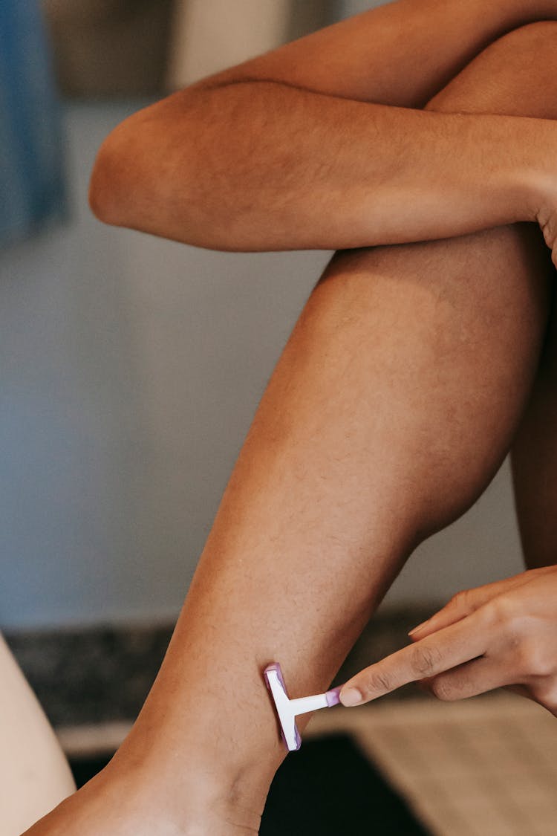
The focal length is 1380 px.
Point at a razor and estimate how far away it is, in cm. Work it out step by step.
Pixel: (294, 704)
Endpoints: (269, 664), (301, 744)
Apparent size = sqrt((301 - 269)^2 + (744 - 664)^2) = 86 px
Physical size ≈ 4.1 cm
Distance = focal length * physical size / apparent size = 1380 * 4.1 / 86 = 65.8 cm
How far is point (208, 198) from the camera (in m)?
0.757
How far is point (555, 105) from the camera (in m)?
0.737
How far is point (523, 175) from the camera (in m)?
0.694
